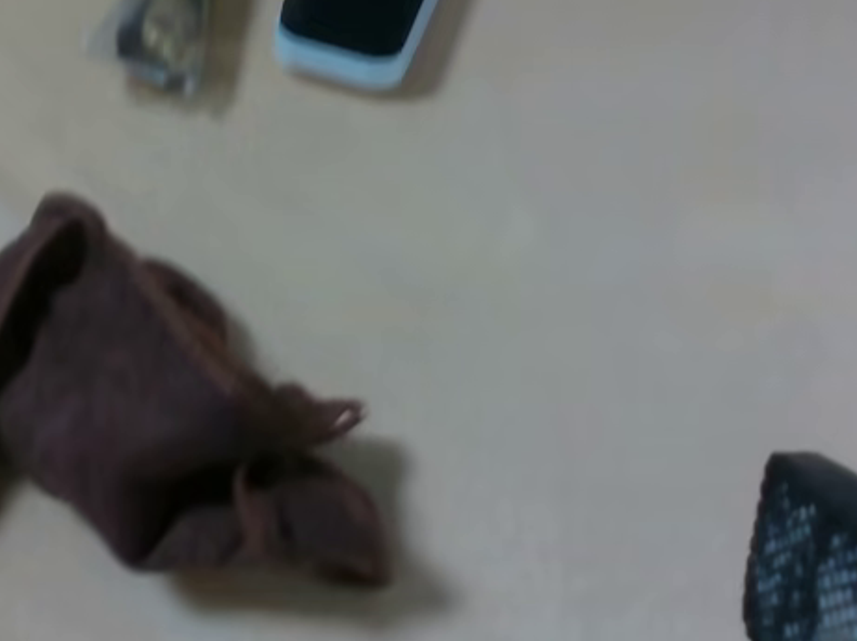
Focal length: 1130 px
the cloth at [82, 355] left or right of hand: left
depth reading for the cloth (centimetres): 35.0
